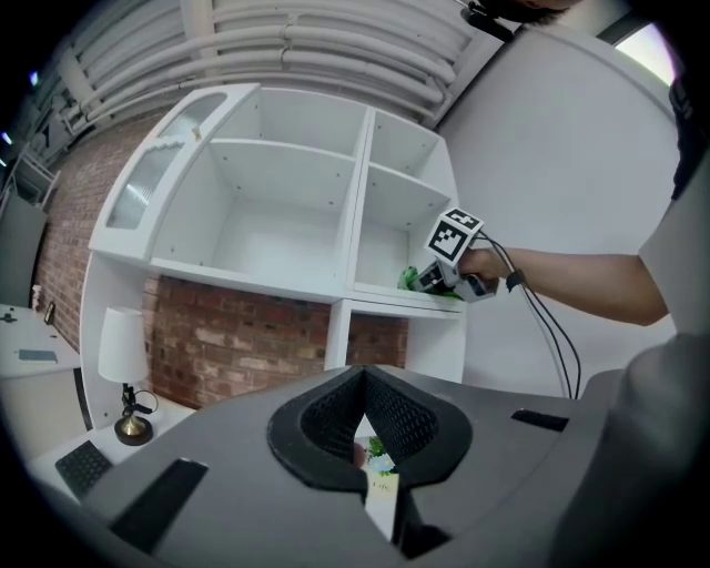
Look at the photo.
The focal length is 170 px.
(1) Estimate how far from the lens the spot at (437, 280) is. Roughly is fine. Answer in a sentence.
Solution: Looking through the camera, the spot at (437, 280) is about 31 cm away.
(2) Estimate how far from the lens the spot at (414, 312) is. Roughly is fine. Answer in a sentence.
Solution: Looking through the camera, the spot at (414, 312) is about 32 cm away.
(3) Estimate how far from the lens the spot at (345, 399) is. Roughly is fine. Answer in a sentence.
Solution: Looking through the camera, the spot at (345, 399) is about 8 cm away.
(4) Estimate how far from the lens the spot at (429, 332) is. Roughly is fine. Answer in a sentence.
Solution: Looking through the camera, the spot at (429, 332) is about 45 cm away.
(5) Estimate how far from the lens the spot at (430, 357) is. Roughly is fine. Answer in a sentence.
Solution: Looking through the camera, the spot at (430, 357) is about 42 cm away.
(6) Estimate how far from the lens the spot at (437, 215) is. Roughly is fine. Answer in a sentence.
Solution: Looking through the camera, the spot at (437, 215) is about 48 cm away.
